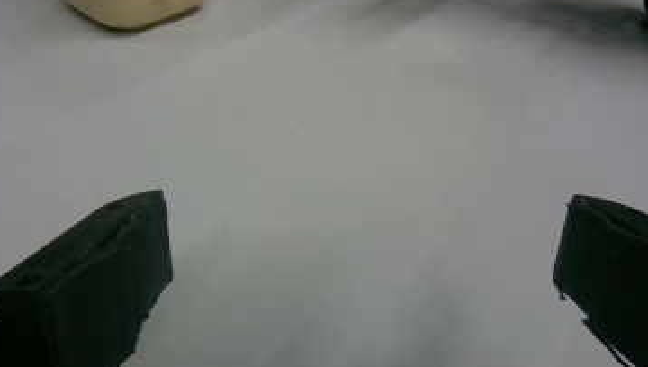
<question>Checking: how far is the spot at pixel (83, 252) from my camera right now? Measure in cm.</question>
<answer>About 6.3 cm.</answer>
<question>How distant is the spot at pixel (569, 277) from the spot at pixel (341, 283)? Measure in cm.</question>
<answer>That's roughly 8.7 cm.</answer>
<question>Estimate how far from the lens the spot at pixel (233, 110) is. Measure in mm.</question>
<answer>The spot at pixel (233, 110) sits about 217 mm away.</answer>
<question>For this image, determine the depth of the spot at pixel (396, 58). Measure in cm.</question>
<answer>The spot at pixel (396, 58) sits about 27.3 cm away.</answer>
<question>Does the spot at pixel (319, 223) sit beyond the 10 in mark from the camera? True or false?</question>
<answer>false</answer>
